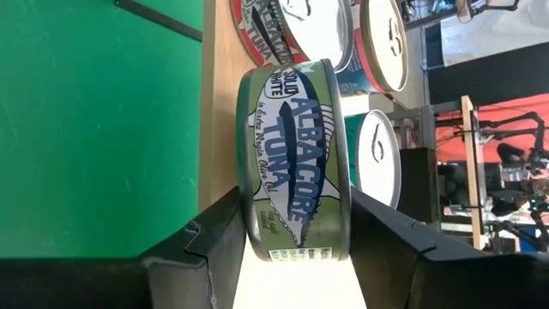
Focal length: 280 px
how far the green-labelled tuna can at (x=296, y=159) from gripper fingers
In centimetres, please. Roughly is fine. The gap is 3 centimetres.
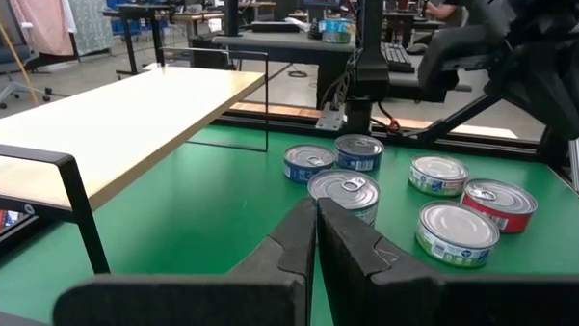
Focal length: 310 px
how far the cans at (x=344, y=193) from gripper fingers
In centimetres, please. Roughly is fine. The gap is 26 centimetres.
